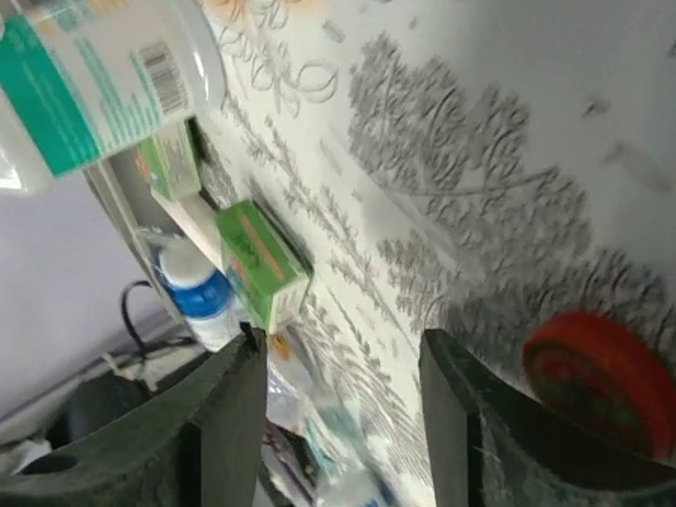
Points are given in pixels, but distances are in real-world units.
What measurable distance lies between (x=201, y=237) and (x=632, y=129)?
0.793ft

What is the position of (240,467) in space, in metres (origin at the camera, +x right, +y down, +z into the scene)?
(-0.017, 0.037, 0.113)

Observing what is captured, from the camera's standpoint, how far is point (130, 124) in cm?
18.0

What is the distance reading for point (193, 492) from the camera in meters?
0.080

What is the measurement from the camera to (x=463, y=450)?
0.094 metres

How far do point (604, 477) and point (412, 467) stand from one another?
186mm

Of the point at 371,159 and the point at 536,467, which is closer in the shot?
the point at 536,467

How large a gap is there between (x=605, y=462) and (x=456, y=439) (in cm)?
3.3

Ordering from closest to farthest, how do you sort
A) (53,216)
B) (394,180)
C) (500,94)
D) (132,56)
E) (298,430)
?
(500,94)
(394,180)
(132,56)
(298,430)
(53,216)

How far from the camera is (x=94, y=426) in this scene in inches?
19.03

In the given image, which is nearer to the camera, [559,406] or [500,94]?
[500,94]

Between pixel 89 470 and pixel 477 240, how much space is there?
74mm

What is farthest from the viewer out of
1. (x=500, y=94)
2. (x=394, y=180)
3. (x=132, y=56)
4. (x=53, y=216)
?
(x=53, y=216)

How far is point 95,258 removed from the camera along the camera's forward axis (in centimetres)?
77.6

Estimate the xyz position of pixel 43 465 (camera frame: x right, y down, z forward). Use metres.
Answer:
(-0.032, 0.023, 0.072)

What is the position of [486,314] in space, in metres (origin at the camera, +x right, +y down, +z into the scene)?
(0.029, 0.012, 0.128)

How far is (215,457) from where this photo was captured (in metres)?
0.093

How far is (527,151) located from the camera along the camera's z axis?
9.1cm

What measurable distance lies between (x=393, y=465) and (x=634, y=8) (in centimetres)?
23.3

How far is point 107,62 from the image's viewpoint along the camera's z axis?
0.556 feet

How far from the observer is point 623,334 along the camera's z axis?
0.304ft

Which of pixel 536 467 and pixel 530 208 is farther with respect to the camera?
pixel 530 208
